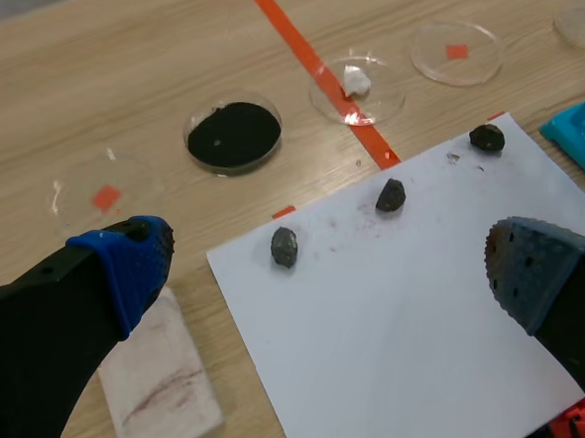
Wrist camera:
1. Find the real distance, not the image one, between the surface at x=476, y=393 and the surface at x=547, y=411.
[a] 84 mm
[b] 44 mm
b
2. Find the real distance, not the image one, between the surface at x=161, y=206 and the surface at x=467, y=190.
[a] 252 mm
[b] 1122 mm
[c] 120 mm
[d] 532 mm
a
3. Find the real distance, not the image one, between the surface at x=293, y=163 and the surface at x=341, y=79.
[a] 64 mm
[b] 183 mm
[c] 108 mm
c
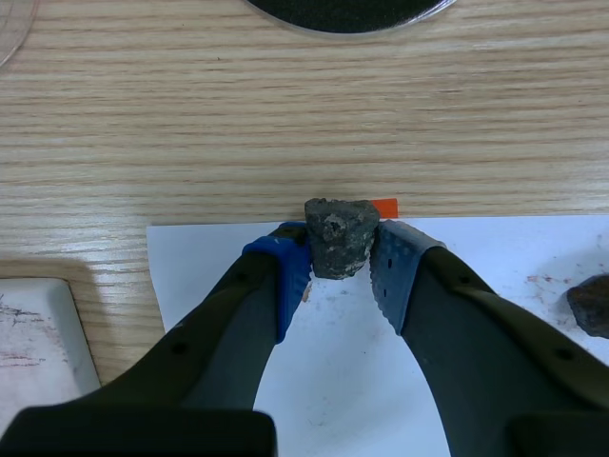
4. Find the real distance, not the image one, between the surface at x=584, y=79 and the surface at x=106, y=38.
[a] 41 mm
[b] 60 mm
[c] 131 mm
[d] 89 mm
c
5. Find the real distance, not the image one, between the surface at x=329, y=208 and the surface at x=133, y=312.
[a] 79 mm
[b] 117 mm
a
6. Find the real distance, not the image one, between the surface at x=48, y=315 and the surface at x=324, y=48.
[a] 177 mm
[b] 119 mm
b
